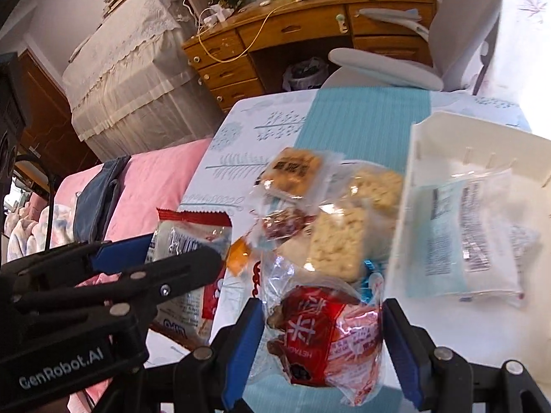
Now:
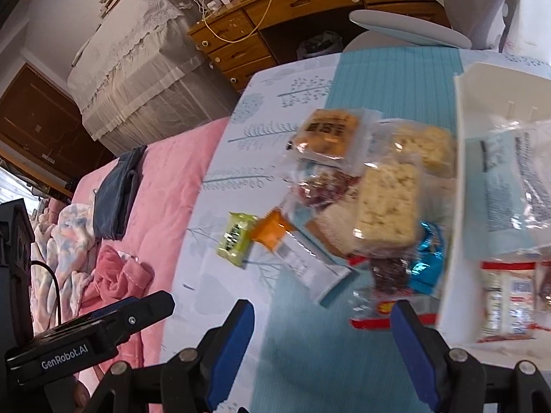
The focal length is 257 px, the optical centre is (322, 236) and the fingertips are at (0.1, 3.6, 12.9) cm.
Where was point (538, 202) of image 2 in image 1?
[475, 251]
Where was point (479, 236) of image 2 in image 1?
[419, 278]
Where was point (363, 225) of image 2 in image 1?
[312, 260]
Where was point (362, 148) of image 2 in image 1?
[322, 188]
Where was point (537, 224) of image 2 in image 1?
[471, 272]
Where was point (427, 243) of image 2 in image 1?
[368, 280]
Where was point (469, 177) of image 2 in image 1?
[417, 224]
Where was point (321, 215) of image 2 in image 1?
[280, 248]
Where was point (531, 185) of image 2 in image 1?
[470, 235]
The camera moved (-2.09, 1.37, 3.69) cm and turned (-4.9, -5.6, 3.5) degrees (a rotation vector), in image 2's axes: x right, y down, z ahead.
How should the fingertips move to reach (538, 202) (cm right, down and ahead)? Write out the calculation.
Match in image 1: (475, 251)
Lens distortion: too large to triangulate
Depth by eye: about 16.9 cm
Right of the camera: about 19.5 cm
Down from the camera: about -3.1 cm
Offset = (right, down, depth) - fingertips = (19.5, -3.1, 16.9) - (0.1, 3.6, 12.9) = (19.4, -6.7, 4.0) cm
Is that point where the fingertips would close? no
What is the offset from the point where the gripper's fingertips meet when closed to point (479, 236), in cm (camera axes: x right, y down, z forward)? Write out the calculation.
Match in image 1: (419, 278)
Lens distortion: too large to triangulate
Depth by eye: about 22.2 cm
Right of the camera: about 15.8 cm
Down from the camera: about 0.0 cm
Offset = (right, down, depth) - fingertips = (15.8, 0.0, 22.2) - (0.1, 3.6, 12.9) = (15.7, -3.6, 9.3) cm
Is that point where the fingertips would close? no
